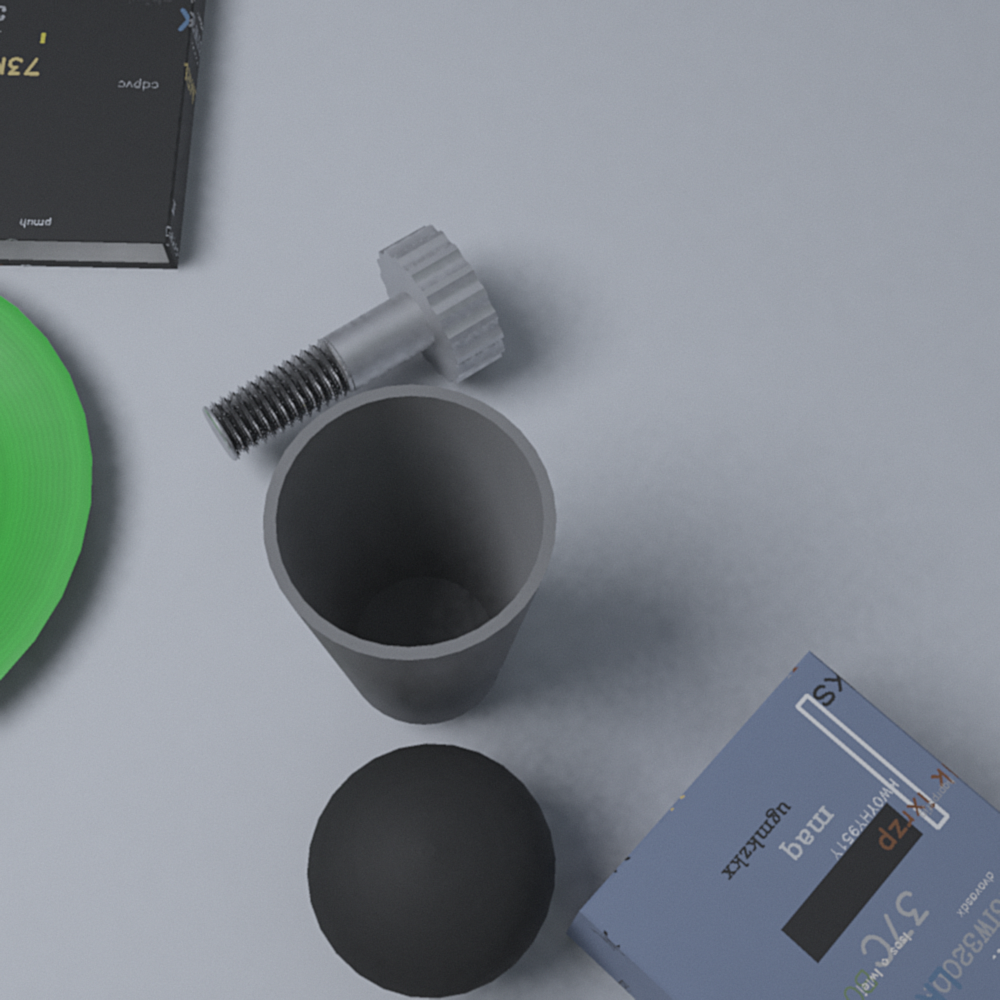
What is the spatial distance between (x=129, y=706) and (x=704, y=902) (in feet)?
0.606

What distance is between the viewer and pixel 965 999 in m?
0.369

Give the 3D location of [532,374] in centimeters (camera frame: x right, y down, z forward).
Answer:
(1.1, -4.1, 49.8)

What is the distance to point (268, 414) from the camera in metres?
0.461

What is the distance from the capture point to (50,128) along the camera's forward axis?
20.00 inches

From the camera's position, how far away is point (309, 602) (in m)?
0.381

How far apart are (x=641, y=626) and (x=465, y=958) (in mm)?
127

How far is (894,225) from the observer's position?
0.520m

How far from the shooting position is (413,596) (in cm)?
46.5

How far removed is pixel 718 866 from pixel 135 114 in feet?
1.028

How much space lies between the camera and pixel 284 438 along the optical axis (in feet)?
1.601

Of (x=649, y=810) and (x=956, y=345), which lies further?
(x=956, y=345)

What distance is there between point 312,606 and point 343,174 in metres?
0.198

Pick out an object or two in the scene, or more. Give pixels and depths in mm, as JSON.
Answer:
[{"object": "bolt", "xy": [374, 342], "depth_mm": 464}]

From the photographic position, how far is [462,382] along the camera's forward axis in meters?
0.496

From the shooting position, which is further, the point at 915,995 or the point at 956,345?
the point at 956,345

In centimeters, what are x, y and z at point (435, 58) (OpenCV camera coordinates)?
(-2.3, -15.8, 54.2)

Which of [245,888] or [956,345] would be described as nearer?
[245,888]
